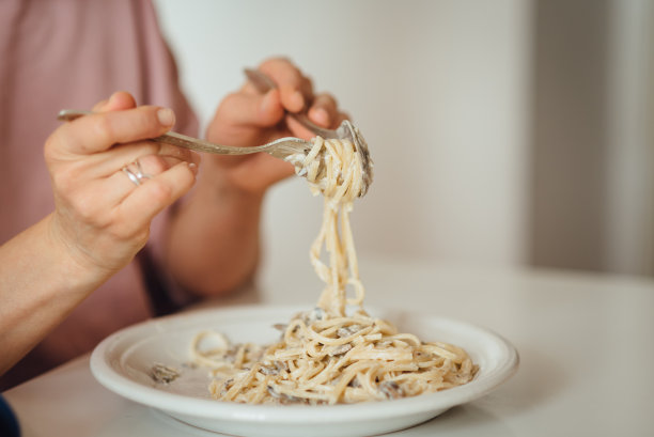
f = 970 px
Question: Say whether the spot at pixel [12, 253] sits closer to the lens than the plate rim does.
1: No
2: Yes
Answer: 1

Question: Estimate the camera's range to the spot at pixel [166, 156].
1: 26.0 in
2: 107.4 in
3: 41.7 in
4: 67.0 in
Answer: 1

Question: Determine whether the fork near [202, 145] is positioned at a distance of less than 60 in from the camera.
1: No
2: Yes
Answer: 2

